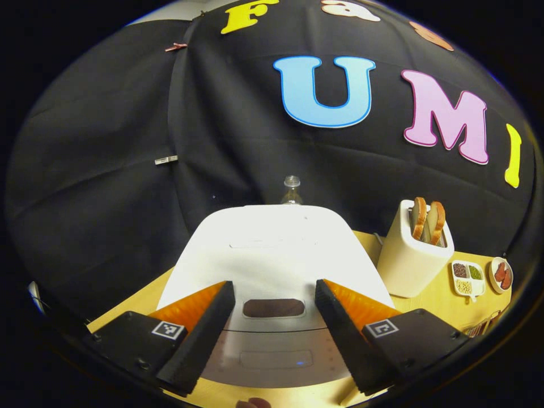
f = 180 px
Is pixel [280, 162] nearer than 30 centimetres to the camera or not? Nope.
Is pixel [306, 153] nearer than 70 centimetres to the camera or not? Yep.
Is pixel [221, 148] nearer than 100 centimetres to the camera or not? Yep.
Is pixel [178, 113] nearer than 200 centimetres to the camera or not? Yep.
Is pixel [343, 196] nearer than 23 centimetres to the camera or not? Nope.
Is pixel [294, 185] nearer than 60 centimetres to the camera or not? Yep.
